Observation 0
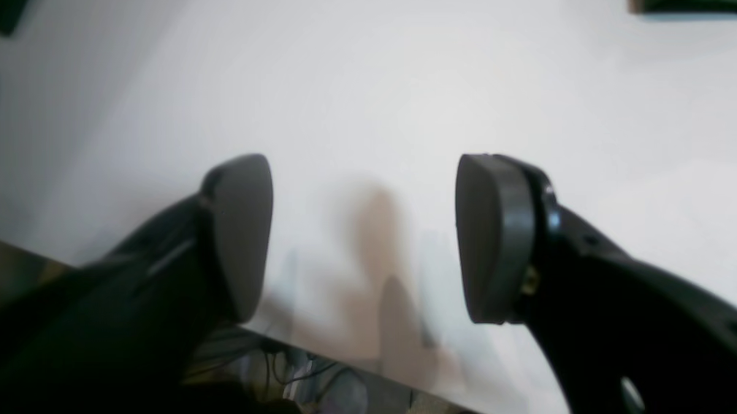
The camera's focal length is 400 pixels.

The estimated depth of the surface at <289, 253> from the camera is 197mm.
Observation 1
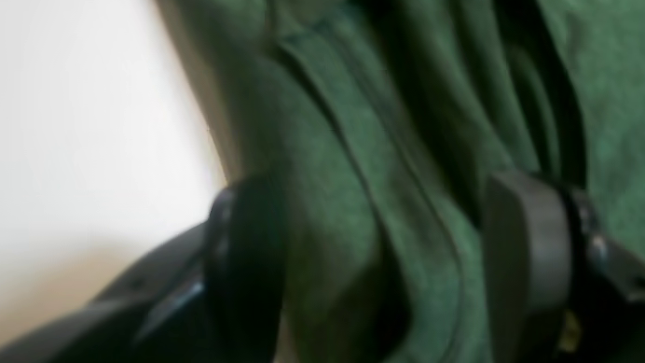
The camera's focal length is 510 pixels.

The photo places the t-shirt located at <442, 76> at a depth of 162mm.
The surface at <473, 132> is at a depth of 158mm.
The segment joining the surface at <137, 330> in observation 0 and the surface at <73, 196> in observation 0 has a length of 273mm.
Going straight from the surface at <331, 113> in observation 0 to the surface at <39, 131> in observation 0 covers 263mm.
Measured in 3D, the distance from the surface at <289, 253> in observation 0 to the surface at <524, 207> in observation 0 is 140mm.
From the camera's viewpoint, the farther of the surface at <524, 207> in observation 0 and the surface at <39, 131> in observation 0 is the surface at <39, 131> in observation 0.
